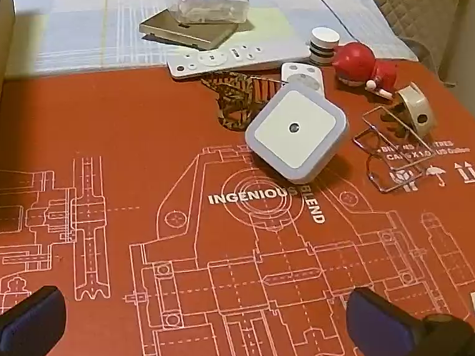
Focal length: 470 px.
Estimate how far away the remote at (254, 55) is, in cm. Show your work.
Physical size ≈ 14.6 cm
Edges: (167, 66), (308, 49)
Size in pixels = √((308 − 167)² + (66 − 49)²) = 142 px
Depth = focal length × physical size / size in pixels = 470 × 14.6 / 142 = 48.3 cm
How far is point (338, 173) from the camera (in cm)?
36.4
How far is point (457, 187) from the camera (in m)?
0.363
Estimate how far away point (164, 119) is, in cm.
39.8
